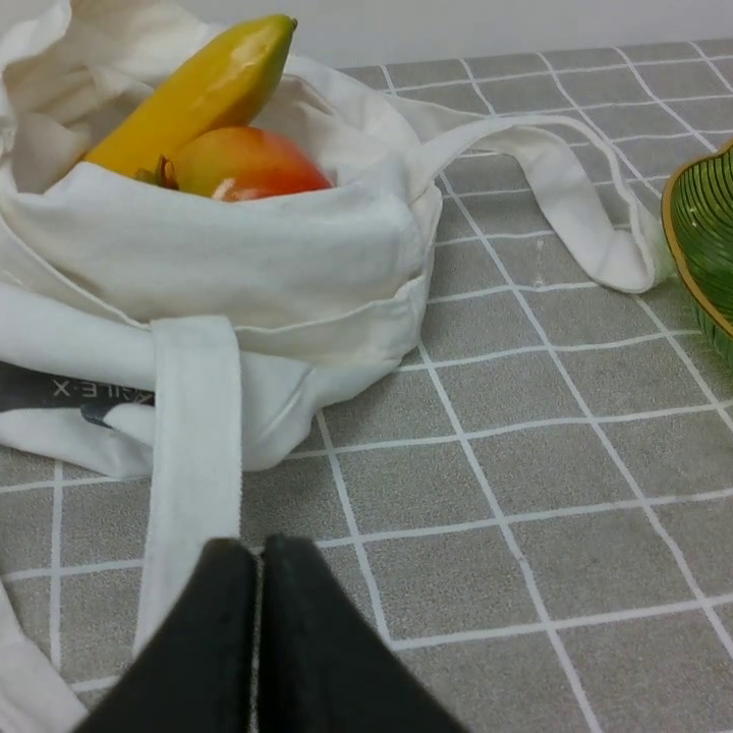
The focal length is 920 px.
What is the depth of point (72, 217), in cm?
29.3
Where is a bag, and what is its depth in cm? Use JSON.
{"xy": [119, 324], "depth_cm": 29.6}
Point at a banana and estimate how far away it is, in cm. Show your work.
Location: (215, 93)
Endpoints: (173, 72), (223, 127)
Size in pixels = sqrt((223 - 173)**2 + (127 - 72)**2) = 74 px
True size ~ 3.0 cm
Depth = focal length * true size / size in pixels = 920 * 3.0 / 74 = 37.3 cm
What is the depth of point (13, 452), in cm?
32.4
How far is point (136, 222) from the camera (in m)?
0.294
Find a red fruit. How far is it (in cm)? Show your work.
Location: (241, 164)
Endpoints: (160, 163), (314, 163)
Size in pixels = 314 - 160 = 154 px
True size ~ 5.9 cm
Depth = focal length * true size / size in pixels = 920 * 5.9 / 154 = 35.2 cm
